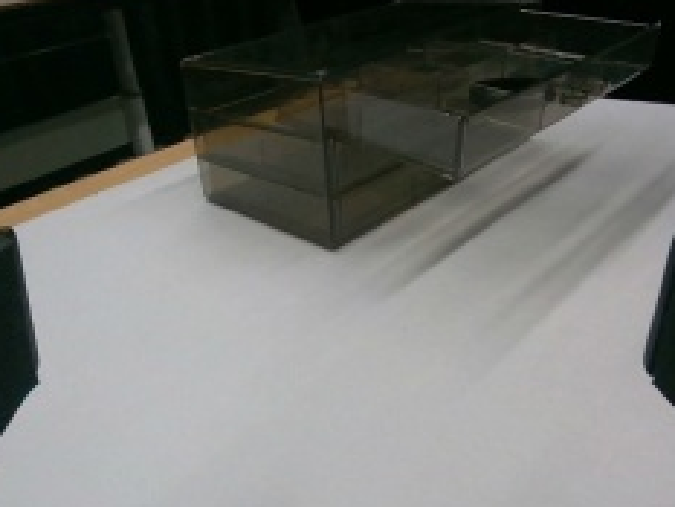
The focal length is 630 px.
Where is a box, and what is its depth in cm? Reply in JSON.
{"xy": [378, 108], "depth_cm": 35.8}
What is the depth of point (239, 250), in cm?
39.8
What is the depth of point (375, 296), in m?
0.334
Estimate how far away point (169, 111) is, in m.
2.193
